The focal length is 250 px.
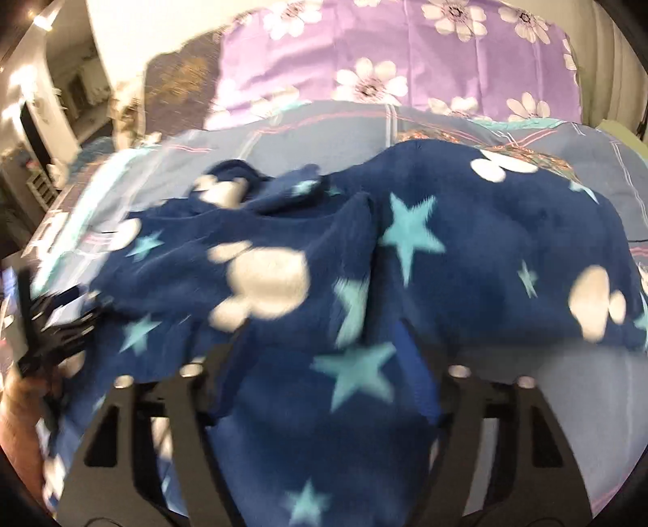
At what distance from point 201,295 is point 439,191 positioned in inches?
7.78

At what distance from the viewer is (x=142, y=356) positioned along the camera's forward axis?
0.536ft

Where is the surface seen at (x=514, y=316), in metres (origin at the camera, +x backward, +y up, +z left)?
(-0.110, -0.034, -0.109)

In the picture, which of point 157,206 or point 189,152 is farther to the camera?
point 189,152

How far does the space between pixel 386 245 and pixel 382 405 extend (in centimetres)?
10.7

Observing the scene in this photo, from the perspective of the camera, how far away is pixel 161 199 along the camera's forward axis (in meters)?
0.42

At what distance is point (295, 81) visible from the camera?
692 millimetres

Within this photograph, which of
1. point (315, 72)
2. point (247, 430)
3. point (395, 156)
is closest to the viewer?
point (247, 430)

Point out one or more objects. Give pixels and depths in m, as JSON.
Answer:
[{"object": "onesie", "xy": [466, 251], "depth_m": 0.134}]

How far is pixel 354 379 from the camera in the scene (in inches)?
5.52

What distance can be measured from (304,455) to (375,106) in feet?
1.99

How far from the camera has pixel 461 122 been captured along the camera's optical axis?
1.463 ft

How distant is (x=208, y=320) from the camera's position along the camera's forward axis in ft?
0.58

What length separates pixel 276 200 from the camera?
24.9 centimetres

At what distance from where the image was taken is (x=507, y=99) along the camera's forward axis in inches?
20.93

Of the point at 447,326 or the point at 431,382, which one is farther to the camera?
the point at 447,326

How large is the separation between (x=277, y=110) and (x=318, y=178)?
566 millimetres

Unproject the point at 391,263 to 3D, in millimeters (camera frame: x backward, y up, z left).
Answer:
(-168, -4, -46)
